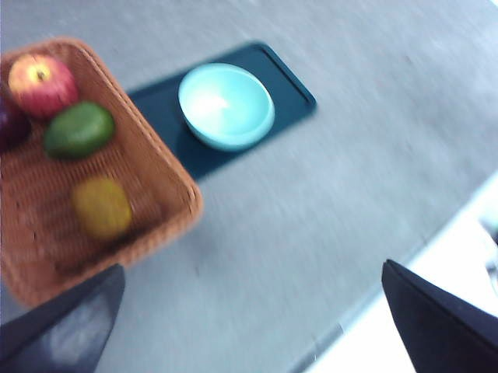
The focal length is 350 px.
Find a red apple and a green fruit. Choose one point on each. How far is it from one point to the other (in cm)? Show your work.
Red apple: at (41, 84), depth ≈ 38.4 cm
Green fruit: at (78, 129), depth ≈ 39.2 cm
Offset across the image ≈ 6.0 cm
Depth offset = 39.2 - 38.4 = 0.8 cm
Total distance = √(offset across the image² + depth offset²) = √(6.0² + 0.8²) = 6.1 cm
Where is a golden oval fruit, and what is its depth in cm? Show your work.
Location: (102, 207)
Edge pixels: (92, 178), (114, 238)
Span in pixels = √((114 - 92)² + (238 - 178)²) = 64 px
Real span ≈ 6.8 cm
Distance from the camera = focal length · real span / span in pixels = 350 · 6.8 / 64 = 37.2 cm
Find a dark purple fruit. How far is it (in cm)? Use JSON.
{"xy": [12, 124], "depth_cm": 38.7}
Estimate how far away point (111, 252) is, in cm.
38.9
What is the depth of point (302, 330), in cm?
41.2
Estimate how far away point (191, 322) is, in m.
0.389
